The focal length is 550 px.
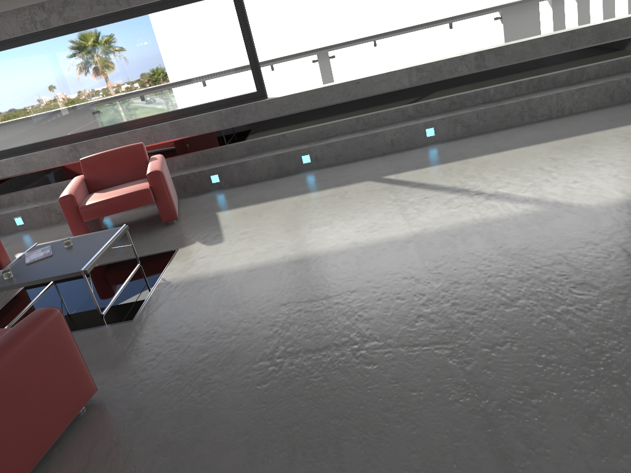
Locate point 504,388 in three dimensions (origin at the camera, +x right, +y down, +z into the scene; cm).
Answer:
(93, 75, 269)

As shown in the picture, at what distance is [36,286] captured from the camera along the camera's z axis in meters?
5.52

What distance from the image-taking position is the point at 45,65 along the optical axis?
7.41m

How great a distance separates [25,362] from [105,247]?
2020 millimetres

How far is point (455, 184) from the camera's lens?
5525mm

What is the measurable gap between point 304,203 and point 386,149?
68.6 inches

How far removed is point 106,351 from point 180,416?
3.83 feet

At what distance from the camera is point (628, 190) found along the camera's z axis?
14.7 ft

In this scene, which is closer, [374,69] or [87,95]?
[87,95]

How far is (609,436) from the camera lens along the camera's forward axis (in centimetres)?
229

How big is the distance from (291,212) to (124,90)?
133 inches

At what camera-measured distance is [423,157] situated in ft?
21.7

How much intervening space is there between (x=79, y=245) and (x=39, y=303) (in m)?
0.68

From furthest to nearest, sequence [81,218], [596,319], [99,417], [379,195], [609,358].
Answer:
[81,218], [379,195], [99,417], [596,319], [609,358]

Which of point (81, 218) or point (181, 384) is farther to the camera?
point (81, 218)

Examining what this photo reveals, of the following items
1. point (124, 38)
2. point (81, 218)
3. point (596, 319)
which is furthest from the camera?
point (124, 38)

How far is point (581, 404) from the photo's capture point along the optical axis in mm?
2487

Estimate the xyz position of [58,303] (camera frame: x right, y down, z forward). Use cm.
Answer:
(-234, 61, 498)

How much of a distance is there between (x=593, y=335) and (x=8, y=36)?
7.58 m

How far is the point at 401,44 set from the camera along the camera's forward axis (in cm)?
936

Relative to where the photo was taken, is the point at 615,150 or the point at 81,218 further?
the point at 81,218

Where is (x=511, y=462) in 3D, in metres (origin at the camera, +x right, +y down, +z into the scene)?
(0.82, 0.94, 2.28)

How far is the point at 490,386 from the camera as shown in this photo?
2726 millimetres
